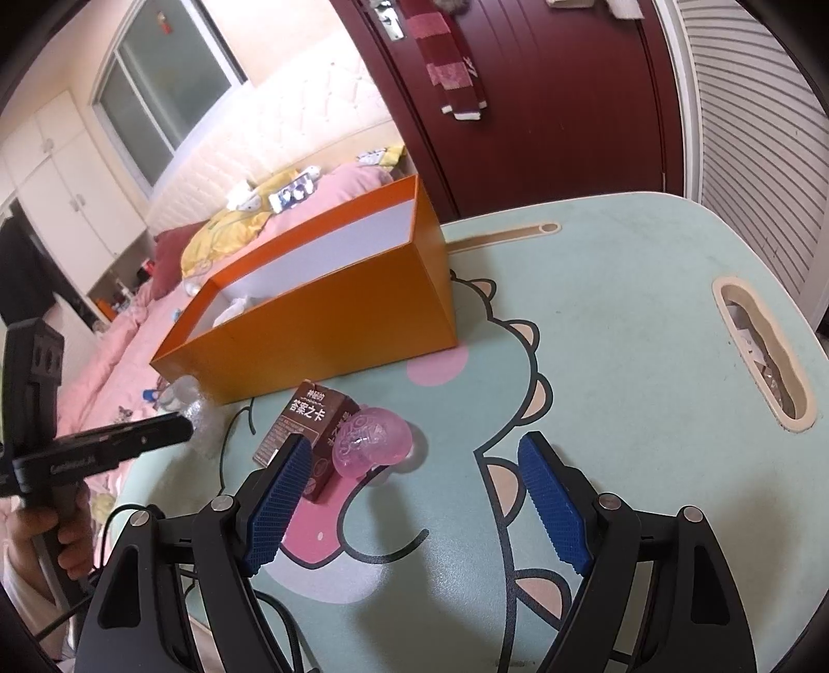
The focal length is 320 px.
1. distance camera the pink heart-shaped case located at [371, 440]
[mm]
Its depth is about 137 mm.
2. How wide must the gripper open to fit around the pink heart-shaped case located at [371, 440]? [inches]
I'd put it at 1.5 in.
